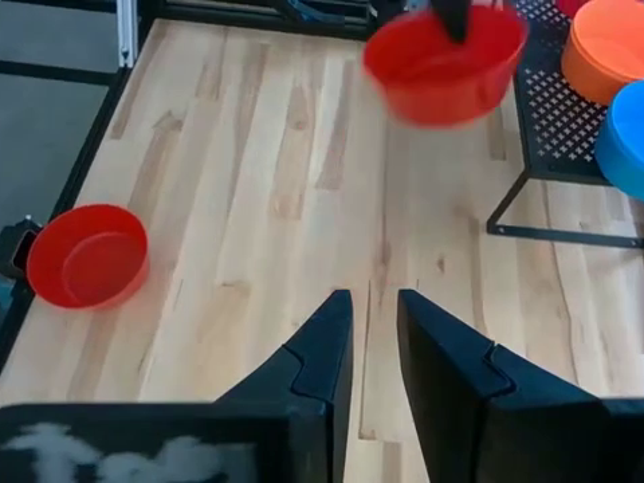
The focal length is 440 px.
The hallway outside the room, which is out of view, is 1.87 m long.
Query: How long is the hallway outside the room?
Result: The hallway is 1.87 m long.
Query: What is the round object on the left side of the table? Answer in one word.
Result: Bowl
Query: Is the spot at pixel (456,278) nearer than 80 cm to the camera or not?
Result: yes
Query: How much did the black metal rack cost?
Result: I can't tell the rack's price from the photo.
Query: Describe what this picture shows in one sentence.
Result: A black gripper is above a light wooden table with colorful round bowls, some of them on a black perforated metal rack.
Query: In terms of depth, which comes first from the camera: the spot at pixel (558,236) or the spot at pixel (466,419)?
Result: The spot at pixel (466,419) is closer to the camera.
Query: As seen in the photo, which lies farther from the camera: the spot at pixel (374,255) or the bowl at (443,61)?
Result: My answer is the spot at pixel (374,255).
